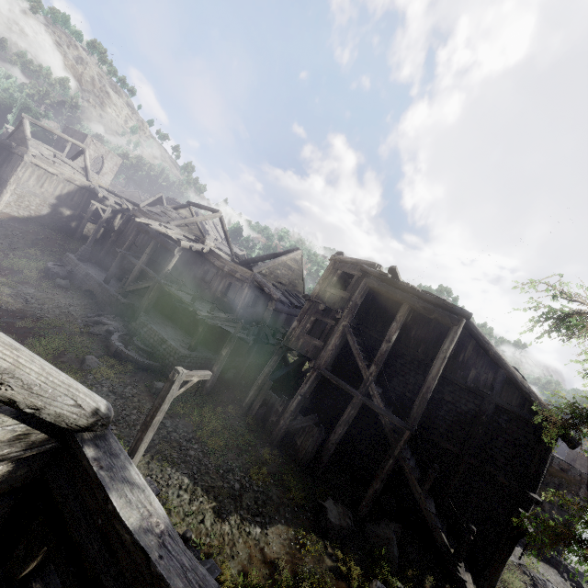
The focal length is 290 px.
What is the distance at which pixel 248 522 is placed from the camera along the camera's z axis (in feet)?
32.7

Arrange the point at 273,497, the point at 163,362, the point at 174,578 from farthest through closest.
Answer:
the point at 163,362, the point at 273,497, the point at 174,578

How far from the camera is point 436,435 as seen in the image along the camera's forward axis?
13.9 metres

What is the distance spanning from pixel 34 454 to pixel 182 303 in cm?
1496

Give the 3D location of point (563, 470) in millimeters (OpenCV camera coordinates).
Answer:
(17599, 11542, 19188)

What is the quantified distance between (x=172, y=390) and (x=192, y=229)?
2561 centimetres

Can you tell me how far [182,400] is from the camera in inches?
561

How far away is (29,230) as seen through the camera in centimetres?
2495

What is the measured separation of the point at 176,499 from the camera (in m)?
9.64

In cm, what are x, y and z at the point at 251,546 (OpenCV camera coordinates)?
(-135, 797, 930)

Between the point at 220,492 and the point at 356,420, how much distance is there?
7.58m

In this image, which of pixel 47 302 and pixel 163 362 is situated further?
pixel 47 302

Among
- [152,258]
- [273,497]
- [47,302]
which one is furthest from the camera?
[152,258]

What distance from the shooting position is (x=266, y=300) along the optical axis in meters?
21.0

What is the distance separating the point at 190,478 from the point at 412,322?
1224 centimetres

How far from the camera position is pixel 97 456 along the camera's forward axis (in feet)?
10.5

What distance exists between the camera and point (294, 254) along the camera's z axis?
21625 mm

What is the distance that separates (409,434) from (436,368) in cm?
298

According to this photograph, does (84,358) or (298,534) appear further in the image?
(84,358)

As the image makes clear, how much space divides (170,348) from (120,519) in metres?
13.8

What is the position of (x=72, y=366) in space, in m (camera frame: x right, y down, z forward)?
(-9.98, 3.24, 13.22)

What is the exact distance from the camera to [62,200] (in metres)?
27.5
